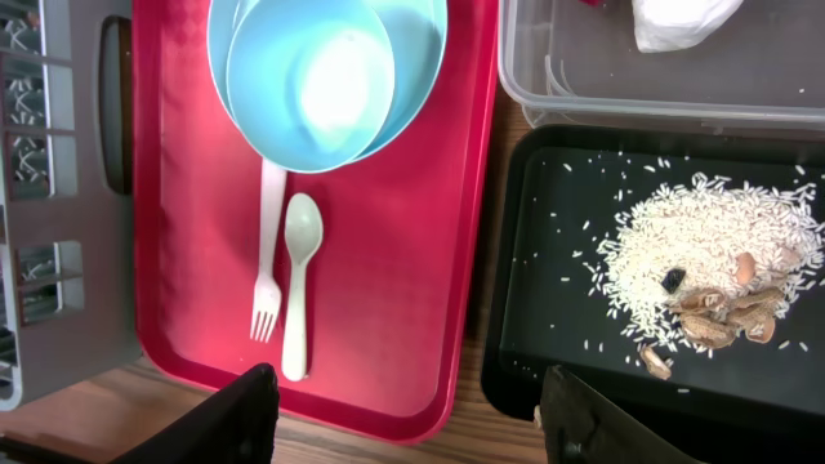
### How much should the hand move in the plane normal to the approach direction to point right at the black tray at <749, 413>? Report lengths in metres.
0.217 metres right / 0.144 metres down

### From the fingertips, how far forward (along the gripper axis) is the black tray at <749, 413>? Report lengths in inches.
4.8 inches

